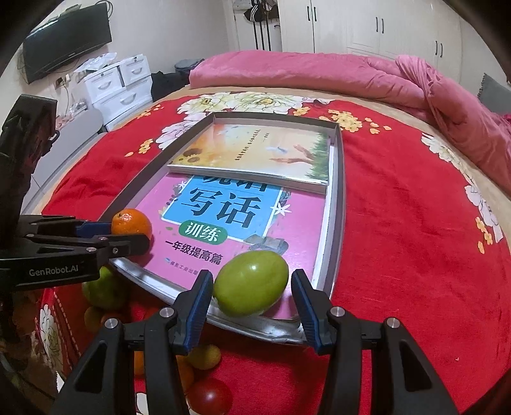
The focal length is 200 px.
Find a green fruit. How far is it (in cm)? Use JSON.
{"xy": [251, 282], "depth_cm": 10.6}
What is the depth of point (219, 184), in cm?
22.0
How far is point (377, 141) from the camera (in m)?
0.251
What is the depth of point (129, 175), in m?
0.261
